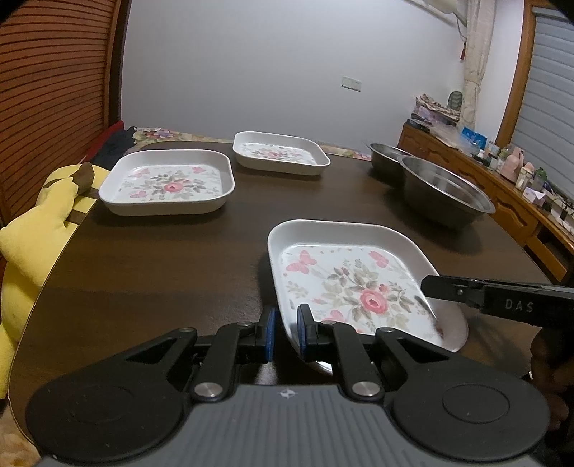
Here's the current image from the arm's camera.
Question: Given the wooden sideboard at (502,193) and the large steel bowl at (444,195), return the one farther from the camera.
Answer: The wooden sideboard sits farther back.

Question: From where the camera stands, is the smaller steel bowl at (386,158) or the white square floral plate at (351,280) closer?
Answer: The white square floral plate is in front.

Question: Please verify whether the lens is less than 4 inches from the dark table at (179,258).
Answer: No.

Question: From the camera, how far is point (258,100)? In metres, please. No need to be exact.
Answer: 1.83 metres, roughly.

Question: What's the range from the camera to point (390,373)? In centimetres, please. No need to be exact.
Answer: Maybe 8 centimetres.

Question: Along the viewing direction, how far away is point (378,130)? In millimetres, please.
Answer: Point (378,130) sits about 2114 millimetres away.

